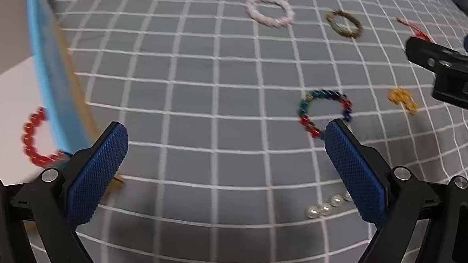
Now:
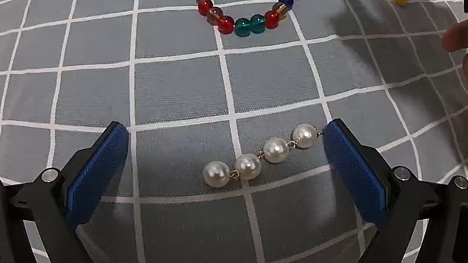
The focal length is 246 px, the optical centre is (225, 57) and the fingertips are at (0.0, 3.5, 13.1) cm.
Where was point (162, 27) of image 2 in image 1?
[281, 131]
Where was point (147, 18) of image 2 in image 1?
[271, 123]
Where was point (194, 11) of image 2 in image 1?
[298, 122]
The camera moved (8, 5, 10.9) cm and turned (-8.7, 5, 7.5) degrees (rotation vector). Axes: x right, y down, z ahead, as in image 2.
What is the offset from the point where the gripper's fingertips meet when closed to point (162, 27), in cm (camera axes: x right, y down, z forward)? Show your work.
In image 1: (281, 131)
Lens distortion: small
Corrected for the turn = (281, 131) rotated by (8.7, -5, -7.5) degrees = (264, 85)
Shift in x = 264 − 162 = 102 px
Pixels from centre = 264 − 225 = 39 px
Depth = (focal length × move right − pixels from centre × move ahead) / shift = (246 × 8 − 39 × 10.9) / 102 = (1968 − 425.1) / 102 = 1542.9 / 102 = 15.1 cm
Right of the camera = (x − centre x) × depth / focal length = (162 − 225) × 15.1 / 246 = -3.9 cm
Down from the camera = (y − centre y) × depth / focal length = (27 − 57) × 15.1 / 246 = -1.8 cm
From the fingertips = (right, down, depth) − fingertips = (-3.9, -1.8, 15.1) − (0.0, 3.5, 13.1) = (-3.9, -5.3, 2.0) cm
If I closed now, would that point be between the fingertips? no
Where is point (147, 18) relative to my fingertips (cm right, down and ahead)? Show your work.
In image 1: (271, 123)
Lens distortion: small
Corrected for the turn = (271, 123) rotated by (8.7, -5, -7.5) degrees = (254, 79)
Shift in x = 254 − 147 = 107 px
Pixels from centre = 254 − 225 = 29 px
Depth = (focal length × move right − pixels from centre × move ahead) / shift = (246 × 8 − 29 × 10.9) / 107 = (1968 − 316.1) / 107 = 1651.9 / 107 = 15.4 cm
Right of the camera ≈ -5.1 cm
Down from the camera ≈ -2.6 cm
From the fingertips = (right, down, depth) − fingertips = (-5.1, -2.6, 15.4) − (0.0, 3.5, 13.1) = (-5.1, -6.1, 2.3) cm
If I closed now, would that point be between the fingertips? no
